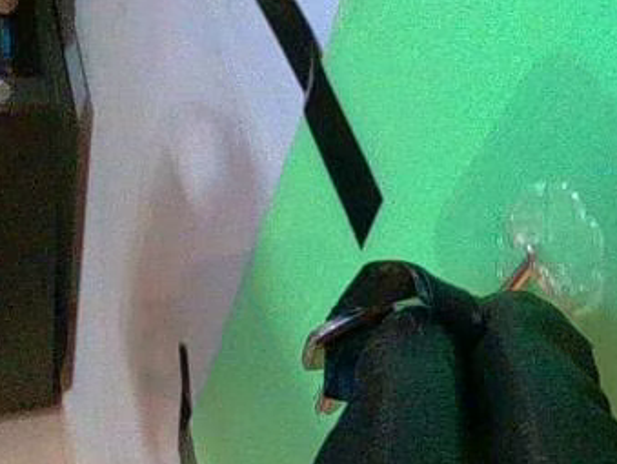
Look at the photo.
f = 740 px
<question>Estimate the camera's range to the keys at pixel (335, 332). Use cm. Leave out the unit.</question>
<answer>10.4</answer>
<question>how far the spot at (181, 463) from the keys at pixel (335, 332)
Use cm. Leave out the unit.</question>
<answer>31.5</answer>
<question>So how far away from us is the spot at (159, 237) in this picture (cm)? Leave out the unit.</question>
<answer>40.3</answer>
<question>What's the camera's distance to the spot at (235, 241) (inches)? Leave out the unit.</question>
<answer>11.5</answer>
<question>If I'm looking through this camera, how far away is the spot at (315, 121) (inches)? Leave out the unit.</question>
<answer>8.5</answer>
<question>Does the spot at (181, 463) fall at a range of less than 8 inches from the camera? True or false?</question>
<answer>false</answer>
